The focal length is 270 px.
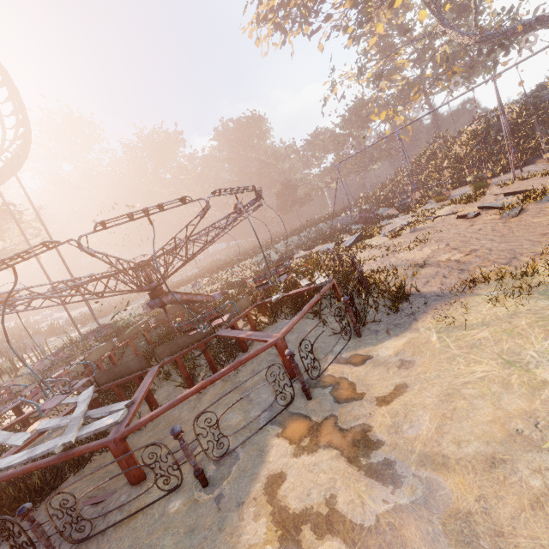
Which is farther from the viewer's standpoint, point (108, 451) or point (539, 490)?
point (108, 451)

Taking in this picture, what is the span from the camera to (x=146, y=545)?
3369mm

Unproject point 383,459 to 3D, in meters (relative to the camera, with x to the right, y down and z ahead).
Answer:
(1.28, 2.17, 3.22)

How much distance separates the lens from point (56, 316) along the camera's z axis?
40.9 meters

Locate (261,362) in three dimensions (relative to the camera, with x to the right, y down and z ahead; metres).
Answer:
(-0.33, 2.18, 6.80)

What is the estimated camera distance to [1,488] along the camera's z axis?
5.66 meters

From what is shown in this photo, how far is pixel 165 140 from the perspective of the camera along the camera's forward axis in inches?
2795

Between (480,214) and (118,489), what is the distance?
15185 millimetres

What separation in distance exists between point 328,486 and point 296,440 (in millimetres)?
909

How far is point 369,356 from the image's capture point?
5254 millimetres

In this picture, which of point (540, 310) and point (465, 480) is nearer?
point (465, 480)

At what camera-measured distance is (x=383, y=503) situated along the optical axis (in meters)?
2.79

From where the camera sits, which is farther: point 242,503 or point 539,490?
point 242,503

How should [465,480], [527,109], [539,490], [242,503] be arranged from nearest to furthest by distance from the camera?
[539,490], [465,480], [242,503], [527,109]

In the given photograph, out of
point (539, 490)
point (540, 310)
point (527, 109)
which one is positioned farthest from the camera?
point (527, 109)

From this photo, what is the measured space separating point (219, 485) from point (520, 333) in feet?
15.8

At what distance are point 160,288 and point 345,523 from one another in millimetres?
8815

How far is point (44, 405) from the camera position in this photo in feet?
16.7

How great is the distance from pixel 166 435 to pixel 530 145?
2778 cm

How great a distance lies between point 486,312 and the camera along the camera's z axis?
4.70m

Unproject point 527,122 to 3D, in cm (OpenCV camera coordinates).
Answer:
(1894, -1141, 2058)

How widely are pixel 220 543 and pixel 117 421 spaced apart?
2.72 m

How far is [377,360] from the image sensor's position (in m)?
5.00
